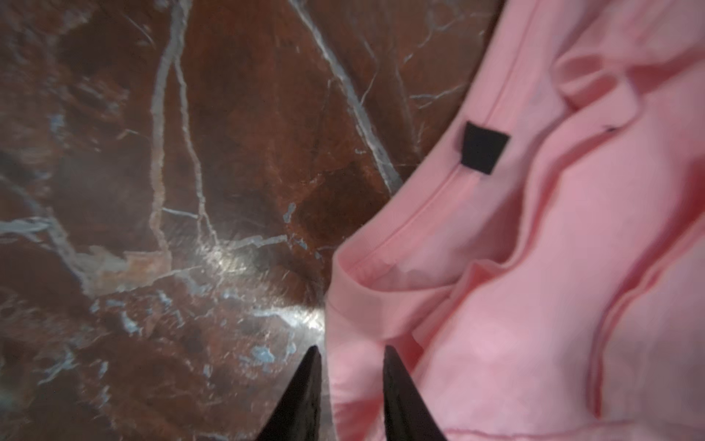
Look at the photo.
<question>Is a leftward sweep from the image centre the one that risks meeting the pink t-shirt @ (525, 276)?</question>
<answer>No</answer>
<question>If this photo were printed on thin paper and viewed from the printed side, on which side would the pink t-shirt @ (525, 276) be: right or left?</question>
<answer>Right</answer>
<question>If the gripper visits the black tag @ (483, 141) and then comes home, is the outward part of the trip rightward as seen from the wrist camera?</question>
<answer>Yes</answer>
